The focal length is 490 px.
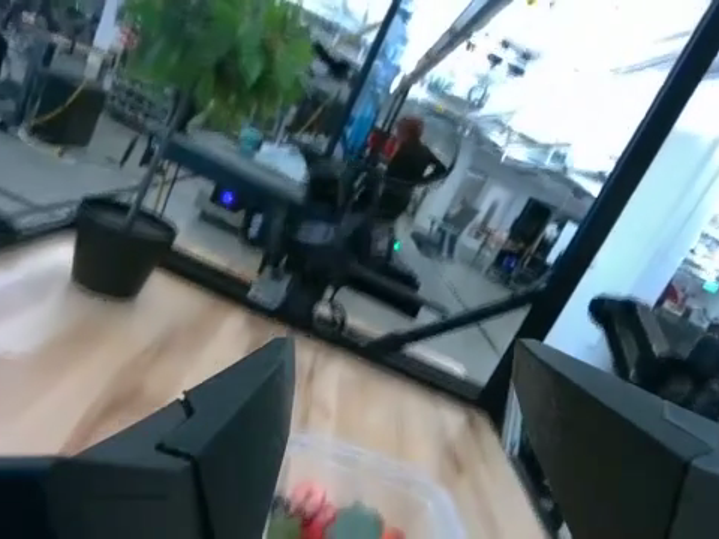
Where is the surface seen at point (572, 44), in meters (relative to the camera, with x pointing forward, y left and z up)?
(3.705, -1.635, 1.726)

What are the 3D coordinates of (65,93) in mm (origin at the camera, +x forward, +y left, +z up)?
(3074, 1867, 1116)

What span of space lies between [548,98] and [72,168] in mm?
3446

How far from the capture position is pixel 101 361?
0.43 meters

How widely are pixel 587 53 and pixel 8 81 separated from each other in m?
4.07

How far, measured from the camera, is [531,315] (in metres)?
0.73

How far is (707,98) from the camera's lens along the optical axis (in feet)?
10.15

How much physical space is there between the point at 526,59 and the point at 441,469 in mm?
3949

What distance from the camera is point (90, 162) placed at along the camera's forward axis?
3180 millimetres

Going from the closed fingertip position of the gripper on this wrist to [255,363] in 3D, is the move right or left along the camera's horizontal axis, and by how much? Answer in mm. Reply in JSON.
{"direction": "left", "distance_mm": 30}

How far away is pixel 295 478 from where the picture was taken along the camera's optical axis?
408 millimetres

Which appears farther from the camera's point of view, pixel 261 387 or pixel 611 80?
pixel 611 80

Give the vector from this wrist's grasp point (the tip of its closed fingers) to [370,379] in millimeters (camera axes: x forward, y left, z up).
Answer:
(529, -4, -125)

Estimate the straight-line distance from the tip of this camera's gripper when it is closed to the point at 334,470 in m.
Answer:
0.37

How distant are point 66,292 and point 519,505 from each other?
0.53 metres

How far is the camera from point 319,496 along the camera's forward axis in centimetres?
38.9

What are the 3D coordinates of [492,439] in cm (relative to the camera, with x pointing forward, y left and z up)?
(64.4, -17.8, -22.8)

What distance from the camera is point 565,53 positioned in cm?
374.0

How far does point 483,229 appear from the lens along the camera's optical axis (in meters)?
4.01

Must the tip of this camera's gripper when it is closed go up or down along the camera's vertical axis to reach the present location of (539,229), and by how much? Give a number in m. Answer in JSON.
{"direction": "up", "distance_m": 0.338}

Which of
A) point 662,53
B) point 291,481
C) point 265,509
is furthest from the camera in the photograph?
point 662,53

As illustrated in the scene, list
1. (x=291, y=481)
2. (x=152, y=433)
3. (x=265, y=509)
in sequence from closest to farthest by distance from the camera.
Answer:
(x=152, y=433) → (x=265, y=509) → (x=291, y=481)

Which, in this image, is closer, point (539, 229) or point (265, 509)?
point (265, 509)

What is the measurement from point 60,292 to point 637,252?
349.9 cm

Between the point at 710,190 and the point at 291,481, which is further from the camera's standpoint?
the point at 710,190

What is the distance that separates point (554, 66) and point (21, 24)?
12.161 ft

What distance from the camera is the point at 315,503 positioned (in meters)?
0.38
